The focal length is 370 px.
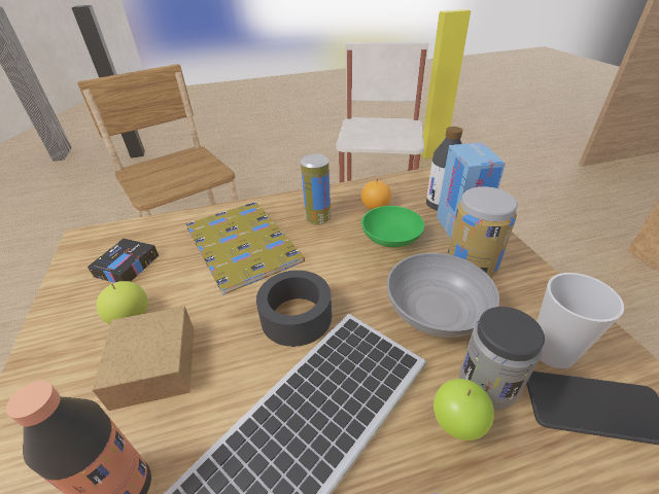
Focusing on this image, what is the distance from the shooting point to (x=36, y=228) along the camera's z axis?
2.202 m

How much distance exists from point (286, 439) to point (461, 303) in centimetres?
32.6

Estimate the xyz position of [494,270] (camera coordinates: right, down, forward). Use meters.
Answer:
(0.269, 0.038, 0.608)

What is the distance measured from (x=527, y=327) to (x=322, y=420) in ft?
0.820

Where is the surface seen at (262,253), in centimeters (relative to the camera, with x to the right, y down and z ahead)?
(-12.2, 1.2, 67.5)

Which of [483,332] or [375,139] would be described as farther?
[375,139]

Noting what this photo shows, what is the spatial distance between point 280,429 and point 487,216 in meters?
0.397

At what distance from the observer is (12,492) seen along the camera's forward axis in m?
0.396

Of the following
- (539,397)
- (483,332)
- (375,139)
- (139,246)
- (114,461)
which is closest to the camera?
(114,461)

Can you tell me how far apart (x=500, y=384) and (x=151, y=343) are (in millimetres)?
425

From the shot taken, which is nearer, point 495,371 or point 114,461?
point 114,461

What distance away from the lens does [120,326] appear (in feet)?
1.655

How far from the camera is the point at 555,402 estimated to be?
0.445 m

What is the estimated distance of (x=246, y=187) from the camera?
250.3 cm

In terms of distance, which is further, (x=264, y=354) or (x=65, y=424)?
(x=264, y=354)

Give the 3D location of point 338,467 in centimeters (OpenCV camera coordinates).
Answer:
(0.9, 23.2, 39.2)

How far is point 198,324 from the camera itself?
0.566 m

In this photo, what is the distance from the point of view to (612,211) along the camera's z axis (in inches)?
84.89

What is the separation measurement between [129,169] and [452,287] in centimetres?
167.3

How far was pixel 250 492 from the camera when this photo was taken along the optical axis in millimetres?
374

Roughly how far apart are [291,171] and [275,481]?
2423mm

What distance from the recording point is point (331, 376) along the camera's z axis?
0.473m

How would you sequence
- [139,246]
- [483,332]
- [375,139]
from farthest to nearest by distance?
[375,139] > [139,246] > [483,332]
